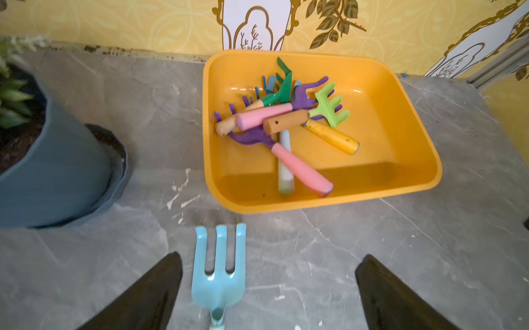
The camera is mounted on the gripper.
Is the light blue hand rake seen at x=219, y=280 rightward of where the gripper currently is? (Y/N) N
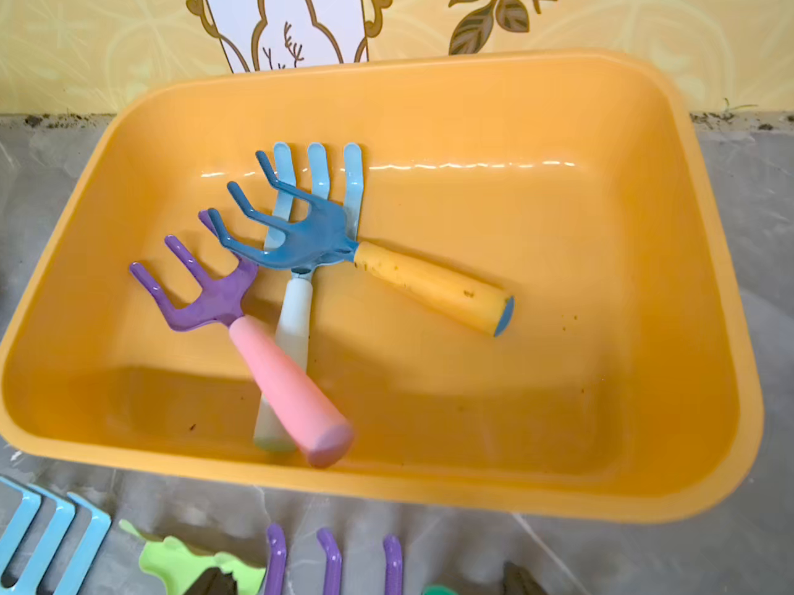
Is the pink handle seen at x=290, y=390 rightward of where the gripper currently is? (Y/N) N
